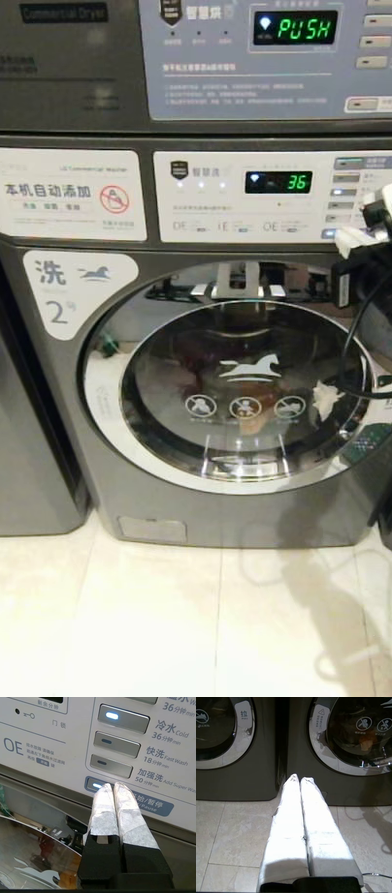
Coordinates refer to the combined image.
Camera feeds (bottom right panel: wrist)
The estimated depth of pixel column 253, row 736 from the camera is 28.2 inches.
From where the picture was taken, the clothes at pixel column 365, row 744 is about 29.7 inches away.
In the real scene, pixel column 362, row 849 and the clothes at pixel column 365, row 744 are separated by 21.1 inches, point to point.
Pixel column 362, row 849 sits 38.7 inches from the camera.
The Euclidean distance from pixel column 289, row 760 to pixel column 199, row 777 measures 17.8 inches.
Pixel column 289, row 760 lies at roughly 33.1 inches from the camera.
Pixel column 199, row 777 sits 35.1 inches from the camera.
The z-distance from the camera to pixel column 224, row 855 is 36.1 inches.
